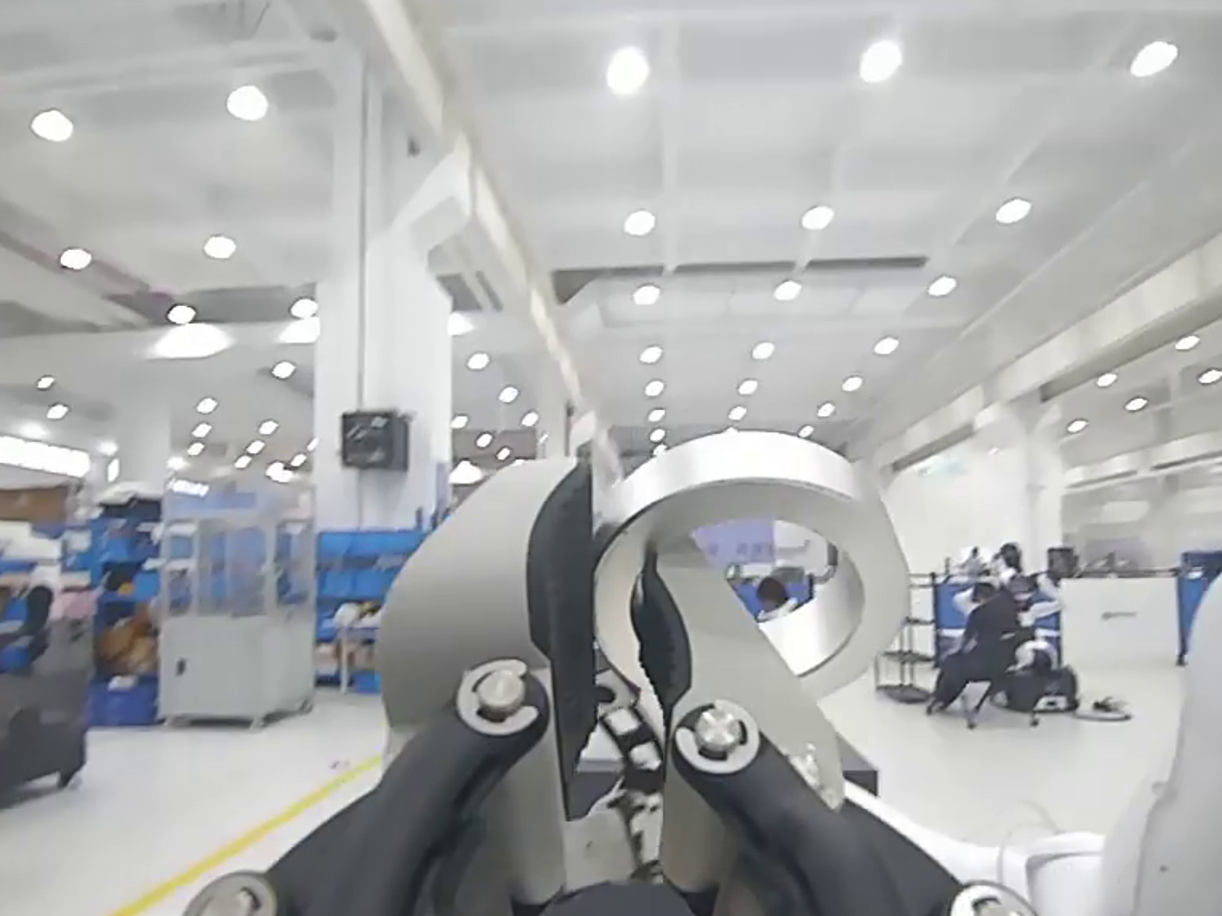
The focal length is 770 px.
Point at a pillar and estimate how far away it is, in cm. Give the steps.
Location: (385, 313)
Edge pixels: (318, 295), (448, 297)
Size in the image = sqrt((448 - 318)^2 + (297 - 295)^2) = 130 px
Physical size: about 109.7 cm
Depth = focal length * physical size / size in the image = 770 * 109.7 / 130 = 649.8 cm
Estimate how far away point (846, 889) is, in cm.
7.3
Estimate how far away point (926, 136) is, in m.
6.151
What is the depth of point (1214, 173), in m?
6.201
